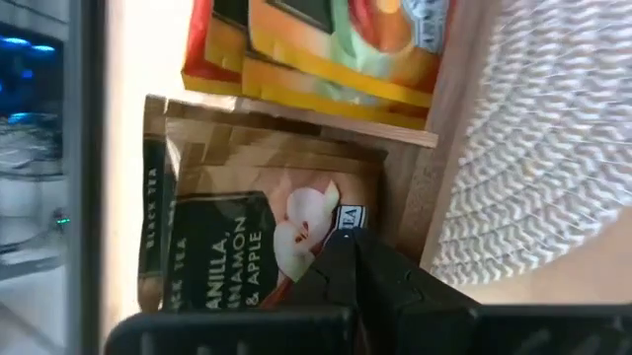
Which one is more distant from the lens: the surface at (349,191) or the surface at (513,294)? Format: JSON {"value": "surface at (513,294)"}
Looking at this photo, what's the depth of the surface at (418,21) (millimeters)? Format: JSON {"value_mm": 95}
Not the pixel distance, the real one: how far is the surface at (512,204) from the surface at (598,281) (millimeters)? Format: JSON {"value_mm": 39}
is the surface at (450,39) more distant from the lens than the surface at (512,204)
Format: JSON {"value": false}
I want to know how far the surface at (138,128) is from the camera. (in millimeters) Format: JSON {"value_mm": 237}
